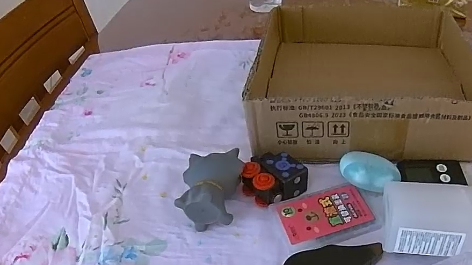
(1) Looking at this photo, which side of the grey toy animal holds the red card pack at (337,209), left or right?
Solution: right
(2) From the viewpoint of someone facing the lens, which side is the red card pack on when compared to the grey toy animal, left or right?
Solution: left
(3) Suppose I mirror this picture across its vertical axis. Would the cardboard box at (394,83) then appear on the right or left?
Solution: left
